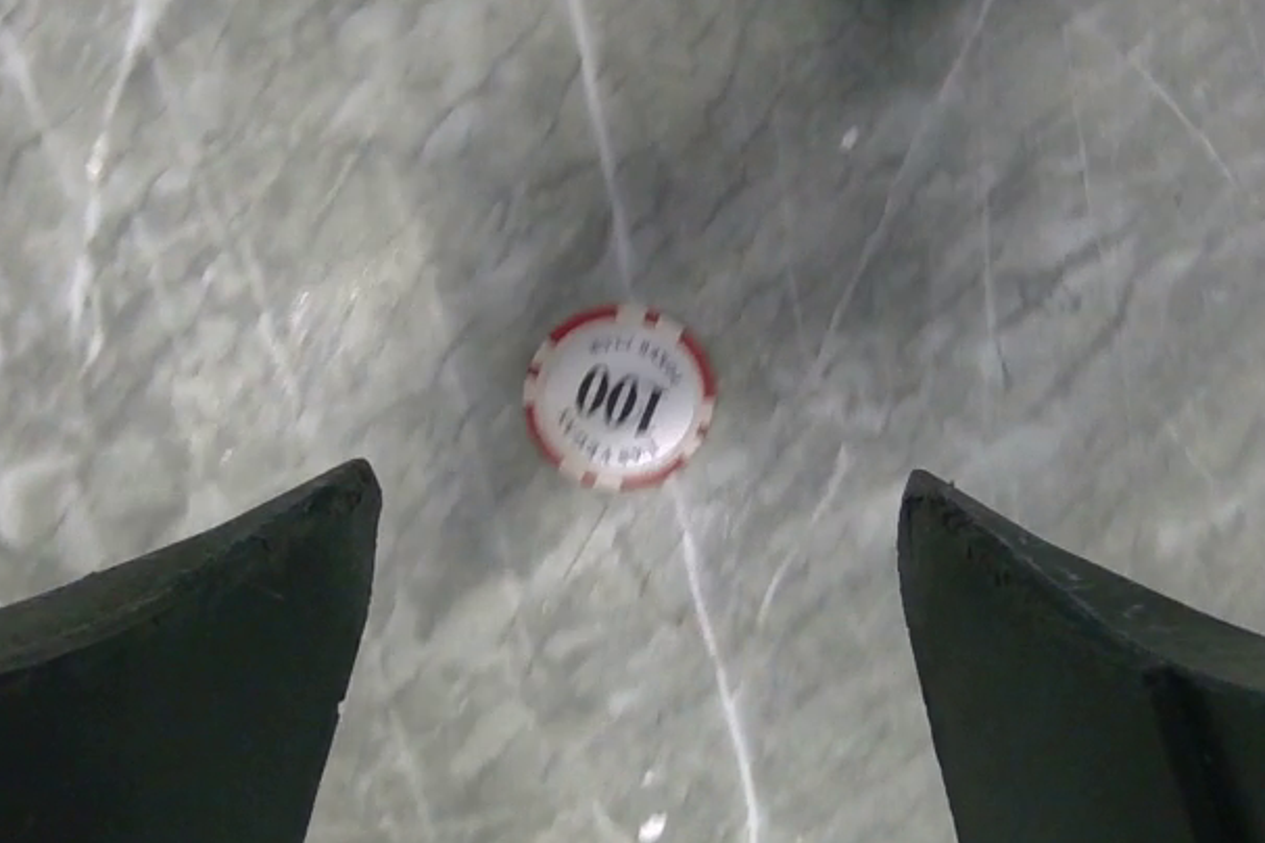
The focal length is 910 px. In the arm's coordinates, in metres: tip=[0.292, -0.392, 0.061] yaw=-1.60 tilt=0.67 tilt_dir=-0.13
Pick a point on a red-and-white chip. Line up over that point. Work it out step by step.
Red-and-white chip: at (618, 387)
Spot straight below the gripper: (629, 413)
Gap right in the picture ≈ -0.002 m
Gap up in the picture ≈ 0.005 m
Picture right, in the arm's axes = (cos(yaw), sin(yaw)) = (cos(-1.60), sin(-1.60)) = (-0.029, -1.000)
Picture up, in the arm's axes = (-sin(yaw), cos(yaw)) = (1.000, -0.029)
Move = gap right × picture right + gap up × picture up = -0.002 × (-0.029, -1.000) + 0.005 × (1.000, -0.029) = (0.005, 0.002) m
New position = tip + move = (0.292, -0.392) + (0.005, 0.002) = (0.297, -0.390) m
Distance to move = √(0.005² + 0.002²) = 0.005 m
Already lined up (within 0.02 m)? 0.005 < 0.02, so yes
